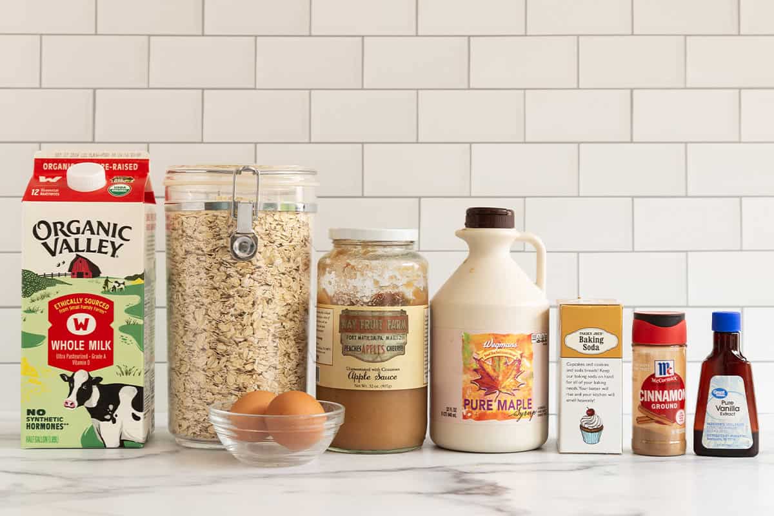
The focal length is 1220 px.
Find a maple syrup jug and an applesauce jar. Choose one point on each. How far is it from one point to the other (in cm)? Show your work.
Maple syrup jug: pixel (491, 342), depth ≈ 96.6 cm
Applesauce jar: pixel (374, 338), depth ≈ 96.1 cm
Offset in the image plane ≈ 9.2 cm
Depth offset = 96.6 - 96.1 = 0.5 cm
Distance = sqrt(offset in the image plane^2 + depth offset^2) = sqrt(9.2^2 + 0.5^2) = 9.2 cm
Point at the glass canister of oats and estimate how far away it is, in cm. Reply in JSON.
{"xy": [236, 287], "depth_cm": 96.5}
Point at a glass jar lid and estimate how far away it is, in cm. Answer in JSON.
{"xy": [240, 186], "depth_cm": 97.9}
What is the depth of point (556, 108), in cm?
116.3
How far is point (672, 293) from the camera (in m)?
1.164
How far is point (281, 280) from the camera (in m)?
0.978
